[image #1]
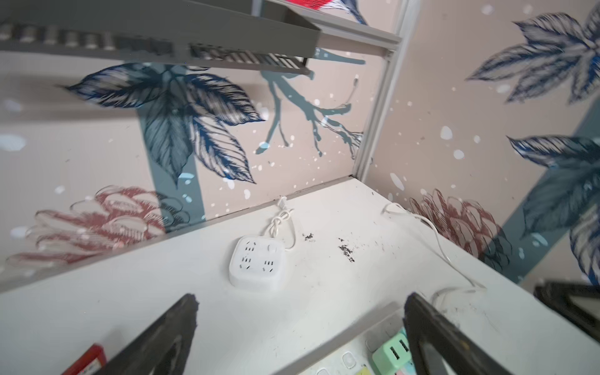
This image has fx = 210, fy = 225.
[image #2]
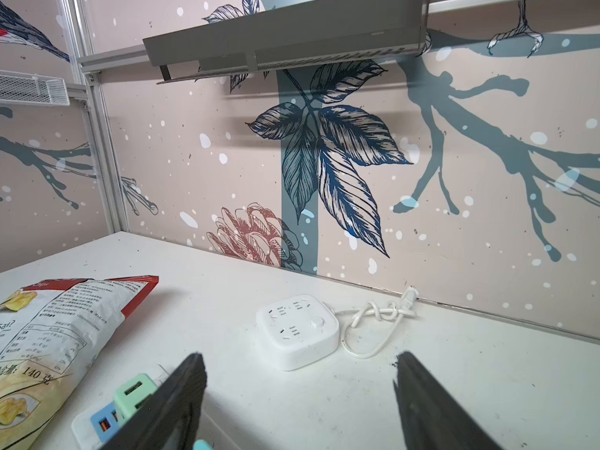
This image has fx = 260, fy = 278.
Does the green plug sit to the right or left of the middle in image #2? left
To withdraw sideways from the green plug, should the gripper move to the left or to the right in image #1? left
